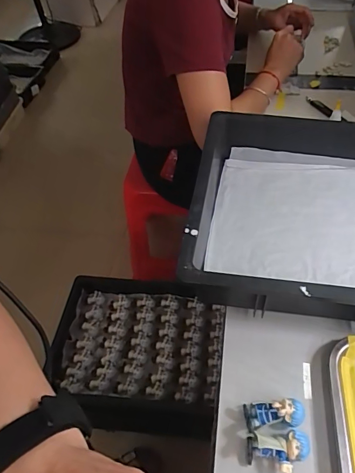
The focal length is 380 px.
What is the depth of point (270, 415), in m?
0.393
